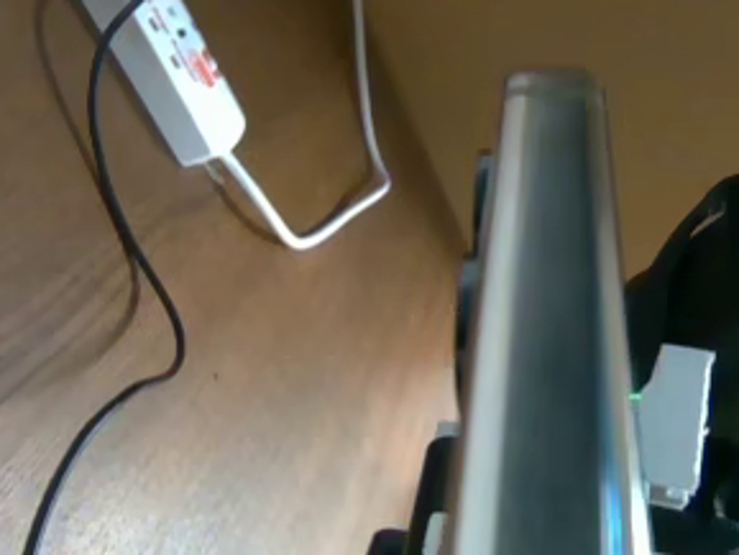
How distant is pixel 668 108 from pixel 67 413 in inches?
25.15

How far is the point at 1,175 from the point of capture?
42.7 centimetres

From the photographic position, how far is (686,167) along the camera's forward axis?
0.841 metres

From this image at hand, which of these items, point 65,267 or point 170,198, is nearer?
point 65,267

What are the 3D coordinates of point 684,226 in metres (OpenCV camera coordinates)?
(0.089, -0.015, 0.226)

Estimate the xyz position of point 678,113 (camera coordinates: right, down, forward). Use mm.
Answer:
(315, -169, 815)

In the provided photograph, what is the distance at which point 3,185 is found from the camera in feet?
1.398

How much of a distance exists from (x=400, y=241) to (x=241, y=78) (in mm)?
242

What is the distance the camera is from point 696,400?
156 mm

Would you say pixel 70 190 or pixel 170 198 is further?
pixel 170 198

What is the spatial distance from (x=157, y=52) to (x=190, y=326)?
0.158 m

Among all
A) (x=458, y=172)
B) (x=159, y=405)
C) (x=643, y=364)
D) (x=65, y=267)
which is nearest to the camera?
(x=643, y=364)

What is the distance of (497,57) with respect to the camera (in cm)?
85.6

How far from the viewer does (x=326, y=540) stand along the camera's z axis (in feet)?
1.876

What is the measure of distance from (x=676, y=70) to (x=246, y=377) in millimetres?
526

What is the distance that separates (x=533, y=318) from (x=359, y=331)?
2.024 ft

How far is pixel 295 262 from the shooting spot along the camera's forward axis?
638 mm

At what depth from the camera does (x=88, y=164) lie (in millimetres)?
478

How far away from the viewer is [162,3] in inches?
20.90

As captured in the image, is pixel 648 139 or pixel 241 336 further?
pixel 648 139

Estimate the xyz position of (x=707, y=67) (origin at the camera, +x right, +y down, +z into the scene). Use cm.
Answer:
(33.1, -20.9, 78.2)

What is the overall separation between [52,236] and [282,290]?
7.70 inches

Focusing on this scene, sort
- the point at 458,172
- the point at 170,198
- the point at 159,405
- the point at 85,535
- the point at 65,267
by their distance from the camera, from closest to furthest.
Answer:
the point at 85,535 → the point at 65,267 → the point at 159,405 → the point at 170,198 → the point at 458,172
